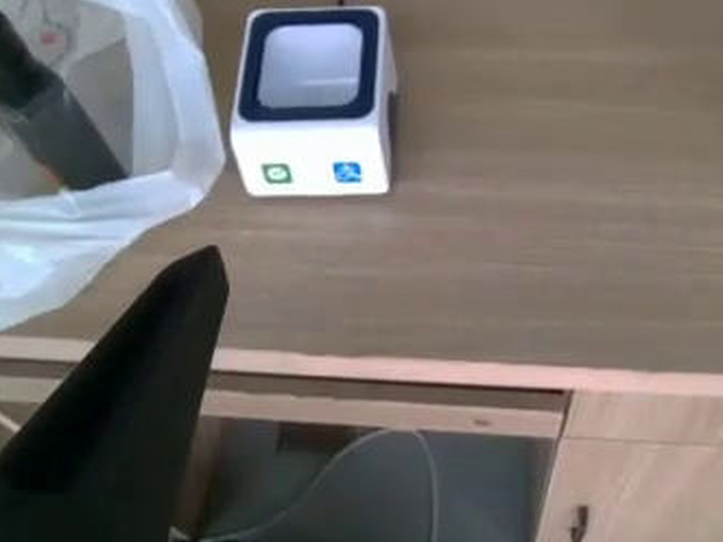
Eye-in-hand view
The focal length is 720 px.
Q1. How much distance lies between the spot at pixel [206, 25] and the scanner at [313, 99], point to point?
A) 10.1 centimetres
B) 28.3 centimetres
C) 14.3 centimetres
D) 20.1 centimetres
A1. D

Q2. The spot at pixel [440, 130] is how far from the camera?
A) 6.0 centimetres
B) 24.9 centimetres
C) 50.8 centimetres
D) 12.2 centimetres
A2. C

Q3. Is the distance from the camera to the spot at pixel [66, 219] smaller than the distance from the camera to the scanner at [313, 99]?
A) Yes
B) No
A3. A

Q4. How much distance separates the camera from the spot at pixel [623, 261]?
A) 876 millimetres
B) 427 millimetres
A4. B

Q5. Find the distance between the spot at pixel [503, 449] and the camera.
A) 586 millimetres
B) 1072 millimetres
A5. B

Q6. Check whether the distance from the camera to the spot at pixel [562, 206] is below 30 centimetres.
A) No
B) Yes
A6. A

